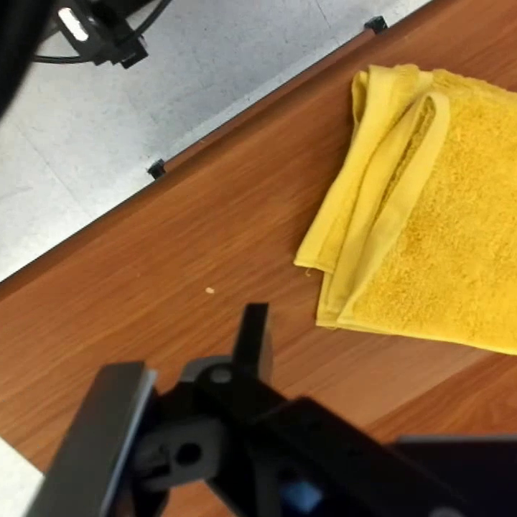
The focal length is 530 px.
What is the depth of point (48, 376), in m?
0.383
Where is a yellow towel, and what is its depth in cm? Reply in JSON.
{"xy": [475, 222], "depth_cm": 37.3}
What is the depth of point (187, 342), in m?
0.392
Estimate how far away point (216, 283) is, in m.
0.378
